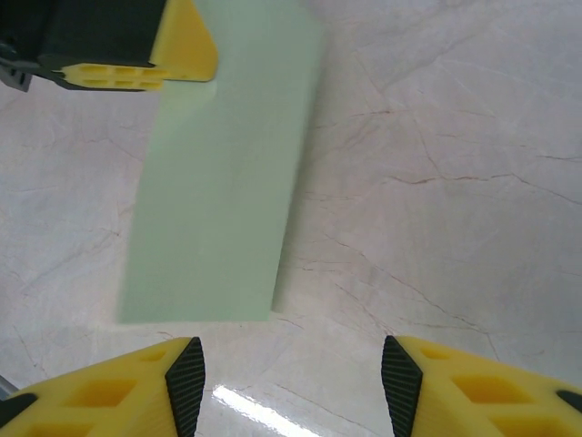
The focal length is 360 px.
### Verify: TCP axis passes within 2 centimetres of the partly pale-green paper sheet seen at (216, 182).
no

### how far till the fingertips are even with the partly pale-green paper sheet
approximately 9.9 centimetres

